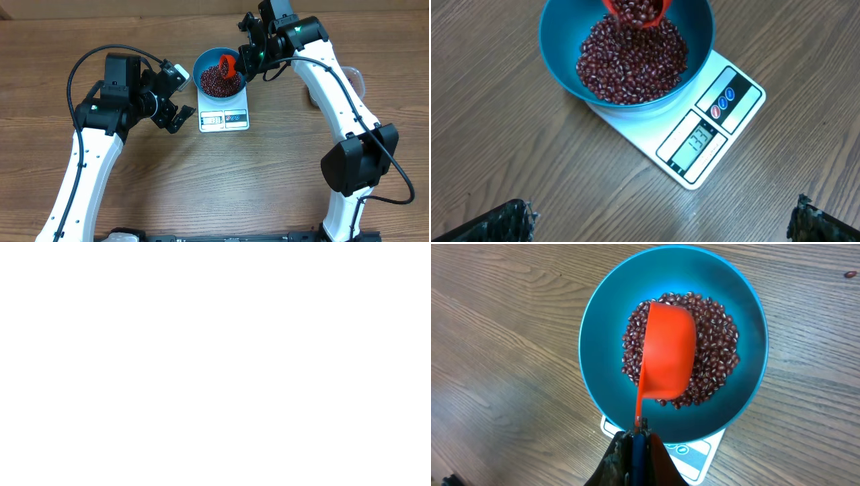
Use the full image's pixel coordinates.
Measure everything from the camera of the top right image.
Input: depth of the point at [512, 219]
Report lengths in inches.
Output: 3.5 inches
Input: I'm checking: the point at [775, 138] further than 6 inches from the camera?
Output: Yes
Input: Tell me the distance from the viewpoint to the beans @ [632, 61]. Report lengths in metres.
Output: 0.301 metres
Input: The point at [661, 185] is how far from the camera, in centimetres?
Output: 31.5 centimetres
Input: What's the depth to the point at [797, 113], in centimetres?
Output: 32.8 centimetres
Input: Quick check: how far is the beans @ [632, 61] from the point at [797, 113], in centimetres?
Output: 21.0 centimetres
